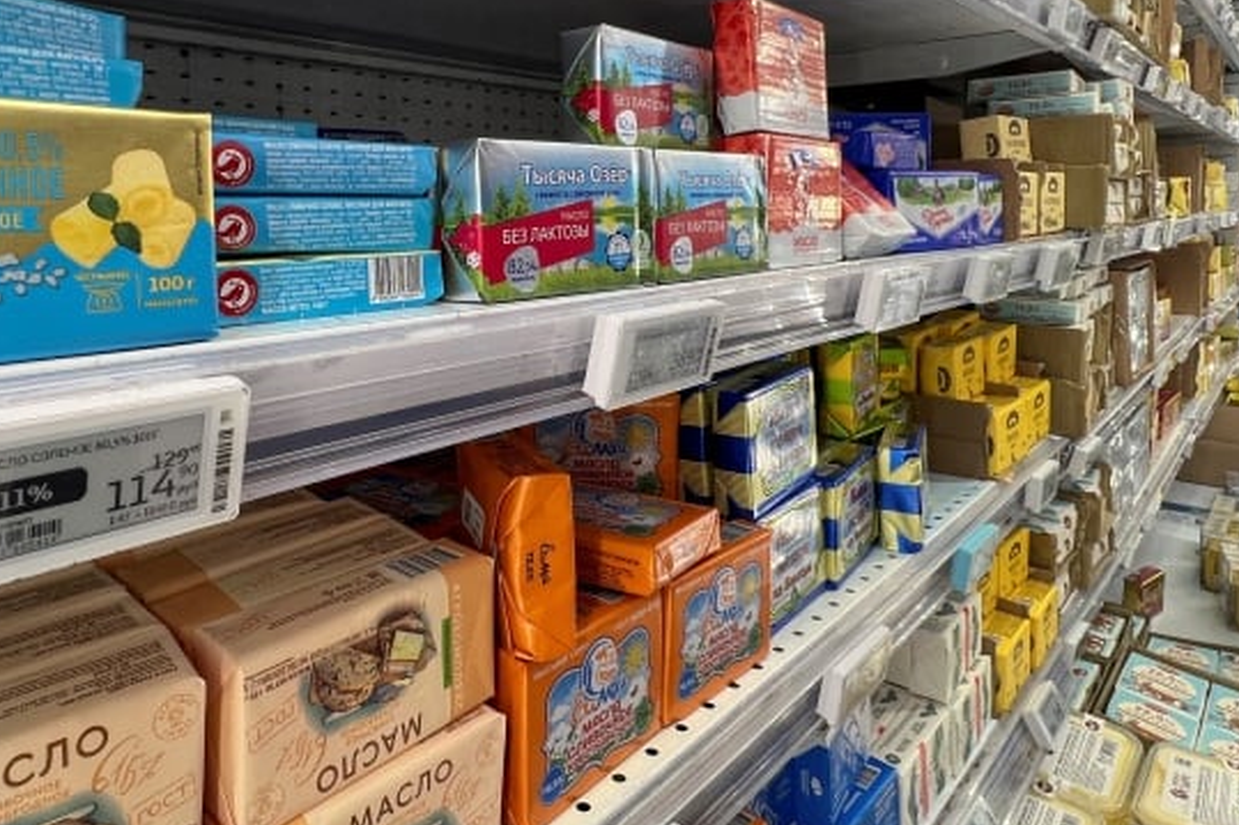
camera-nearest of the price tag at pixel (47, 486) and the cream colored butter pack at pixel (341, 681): the price tag
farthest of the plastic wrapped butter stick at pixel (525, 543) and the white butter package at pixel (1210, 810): the white butter package
